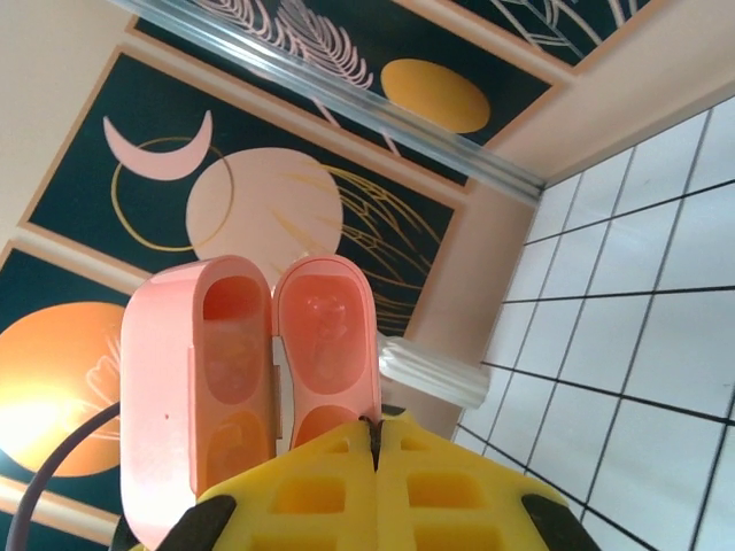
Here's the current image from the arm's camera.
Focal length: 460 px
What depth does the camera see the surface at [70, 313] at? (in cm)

The surface at [70, 313] sits about 68.7 centimetres away.

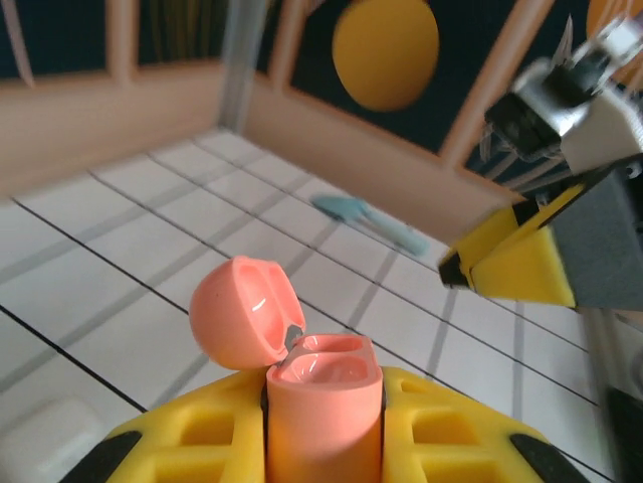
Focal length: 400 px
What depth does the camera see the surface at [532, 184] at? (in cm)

The surface at [532, 184] sits about 63.5 centimetres away.

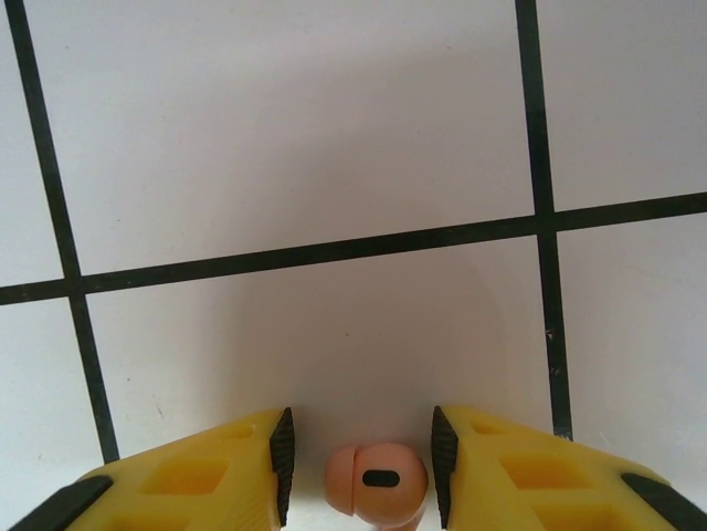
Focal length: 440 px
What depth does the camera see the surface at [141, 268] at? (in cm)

The surface at [141, 268] sits about 9.2 centimetres away.

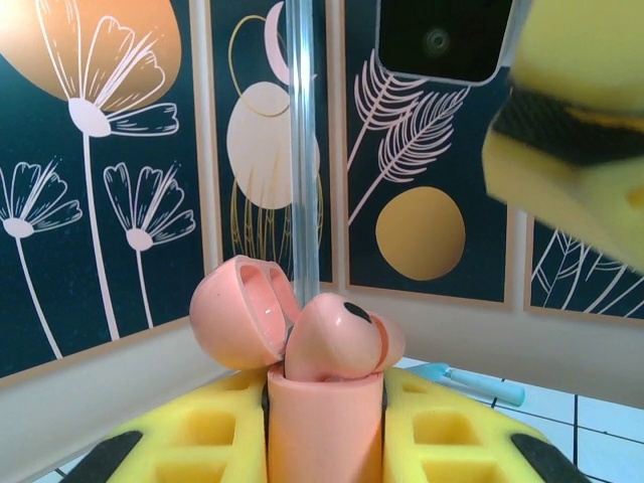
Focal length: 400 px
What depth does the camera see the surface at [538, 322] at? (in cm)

The surface at [538, 322] sits about 66.4 centimetres away.

